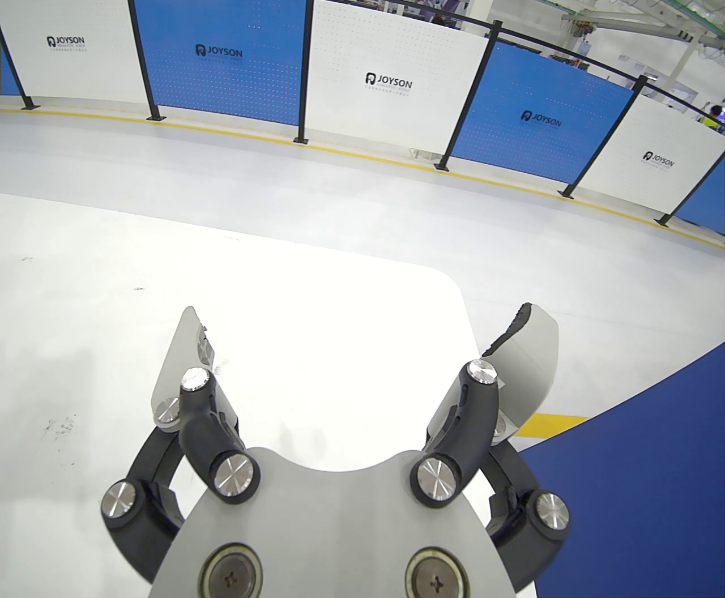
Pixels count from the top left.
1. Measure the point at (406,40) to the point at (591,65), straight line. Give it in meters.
A string stretched from the point at (406,40) to the point at (591,65) would measure 1.68 m.
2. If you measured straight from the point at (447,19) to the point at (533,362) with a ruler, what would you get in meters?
A string stretched from the point at (447,19) to the point at (533,362) would measure 2.98 m.
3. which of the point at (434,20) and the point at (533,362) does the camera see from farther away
Ranking the point at (434,20) and the point at (533,362) by depth, the farther comes out as the point at (434,20).
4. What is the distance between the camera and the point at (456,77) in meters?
Looking through the camera, the point at (456,77) is about 2.11 m away.
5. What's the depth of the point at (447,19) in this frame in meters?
The point at (447,19) appears at a camera distance of 2.00 m.
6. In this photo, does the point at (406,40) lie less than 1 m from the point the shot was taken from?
No.
